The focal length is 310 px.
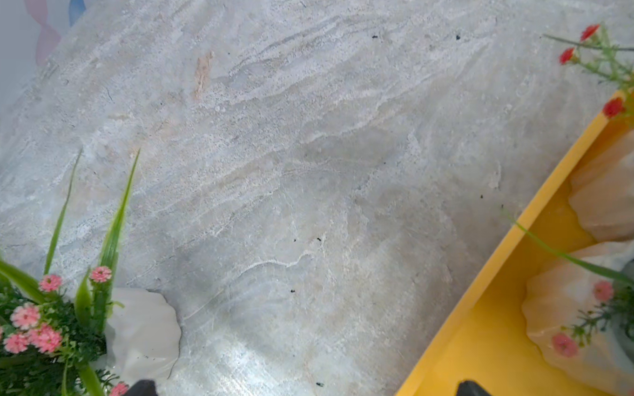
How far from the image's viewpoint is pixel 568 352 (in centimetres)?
20.4

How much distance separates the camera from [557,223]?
0.267 metres

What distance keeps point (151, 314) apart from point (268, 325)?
9.9cm

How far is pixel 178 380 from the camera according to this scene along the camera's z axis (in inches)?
10.57

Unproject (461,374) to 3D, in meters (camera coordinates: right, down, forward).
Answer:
(0.115, 0.132, 0.244)

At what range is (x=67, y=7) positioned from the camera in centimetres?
42.8

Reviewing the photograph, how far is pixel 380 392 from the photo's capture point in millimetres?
249

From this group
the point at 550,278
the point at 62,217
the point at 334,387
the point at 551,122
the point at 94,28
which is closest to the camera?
the point at 550,278

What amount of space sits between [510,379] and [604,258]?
0.113m

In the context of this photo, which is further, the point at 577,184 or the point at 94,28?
the point at 94,28

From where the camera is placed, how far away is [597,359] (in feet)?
0.612

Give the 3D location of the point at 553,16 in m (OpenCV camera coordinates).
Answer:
(0.231, -0.164, 0.323)

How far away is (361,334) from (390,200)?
114 millimetres

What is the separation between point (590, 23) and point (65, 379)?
491mm

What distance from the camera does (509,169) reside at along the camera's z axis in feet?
0.940

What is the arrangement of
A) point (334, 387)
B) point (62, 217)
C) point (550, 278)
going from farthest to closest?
point (62, 217)
point (334, 387)
point (550, 278)

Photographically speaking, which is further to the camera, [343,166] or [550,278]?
[343,166]

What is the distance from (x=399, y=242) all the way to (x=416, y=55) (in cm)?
18.0

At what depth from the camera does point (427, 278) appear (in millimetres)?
269

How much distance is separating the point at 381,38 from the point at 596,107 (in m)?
0.207

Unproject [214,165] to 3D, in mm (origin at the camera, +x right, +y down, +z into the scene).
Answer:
(-106, -30, 321)

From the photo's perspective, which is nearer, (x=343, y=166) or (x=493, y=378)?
(x=493, y=378)

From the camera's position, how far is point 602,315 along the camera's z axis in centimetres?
17.8
